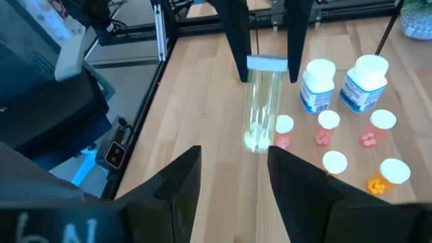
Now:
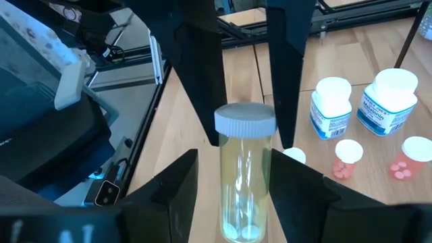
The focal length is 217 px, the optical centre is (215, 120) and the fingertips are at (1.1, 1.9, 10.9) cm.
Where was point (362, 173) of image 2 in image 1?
[338, 140]
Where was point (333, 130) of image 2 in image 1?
[318, 105]
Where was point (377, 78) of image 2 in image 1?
[357, 62]
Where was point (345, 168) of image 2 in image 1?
[325, 136]
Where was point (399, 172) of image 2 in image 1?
[367, 141]
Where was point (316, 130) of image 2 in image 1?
[304, 105]
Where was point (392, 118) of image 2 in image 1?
[366, 96]
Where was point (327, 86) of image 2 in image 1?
[316, 65]
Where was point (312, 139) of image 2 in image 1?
[300, 113]
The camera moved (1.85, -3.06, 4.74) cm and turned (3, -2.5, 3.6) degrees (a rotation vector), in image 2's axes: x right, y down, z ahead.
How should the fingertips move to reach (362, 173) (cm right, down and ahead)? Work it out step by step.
Match in image 1: (338, 140)
Lens distortion: small
With the camera's turn undone = (338, 140) rotated by (-3, 2.5, -3.6) degrees = (353, 144)
Shift in y = 144 - 173 = -29 px
Pixels from centre = 144 - 120 = 24 px
Depth = (focal length * move down - pixels from centre * move ahead) / shift = (217 * (-3.06) - 24 * 4.74) / (-29) = (-664.02 - 113.76) / (-29) = -777.78 / (-29) = 26.8 cm
Right of the camera: about 18.3 cm
Down from the camera: about 6.7 cm
From the fingertips = (right, down, depth) - fingertips = (18.3, 6.7, 26.8) - (1.1, 1.9, 10.9) = (17.2, 4.8, 15.9) cm
If I closed now, would that point be between the fingertips? no
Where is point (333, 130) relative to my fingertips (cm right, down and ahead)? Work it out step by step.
Match in image 1: (318, 105)
Lens distortion: small
With the camera's turn undone = (318, 105) rotated by (-3, 2.5, -3.6) degrees = (329, 109)
Shift in y = 109 - 130 = -21 px
Pixels from centre = 109 - 120 = -11 px
Depth = (focal length * move down - pixels from centre * move ahead) / shift = (217 * (-3.06) - (-11) * 4.74) / (-21) = (-664.02 - (-52.14)) / (-21) = -611.88 / (-21) = 29.1 cm
Right of the camera = (x - centre x) * depth / focal length = (333 - 215) * 29.1 / 217 = 15.8 cm
Down from the camera = (y - centre y) * depth / focal length = (130 - 120) * 29.1 / 217 = 1.3 cm
From the fingertips = (right, down, depth) - fingertips = (15.8, 1.3, 29.1) - (1.1, 1.9, 10.9) = (14.7, -0.6, 18.2) cm
If I closed now, would that point be between the fingertips? no
